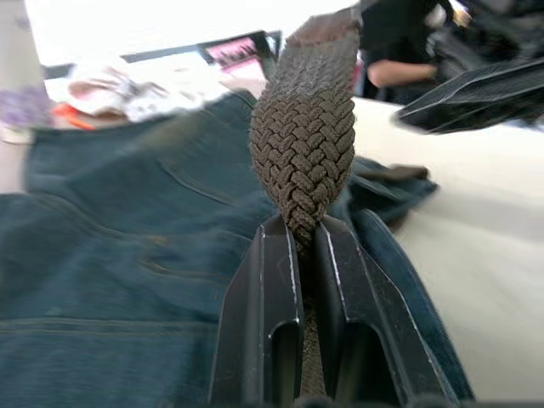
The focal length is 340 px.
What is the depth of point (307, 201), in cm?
8.5
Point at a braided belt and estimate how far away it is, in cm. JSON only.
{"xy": [303, 140], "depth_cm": 9.2}
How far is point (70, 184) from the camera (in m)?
0.309
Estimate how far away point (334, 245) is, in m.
0.074
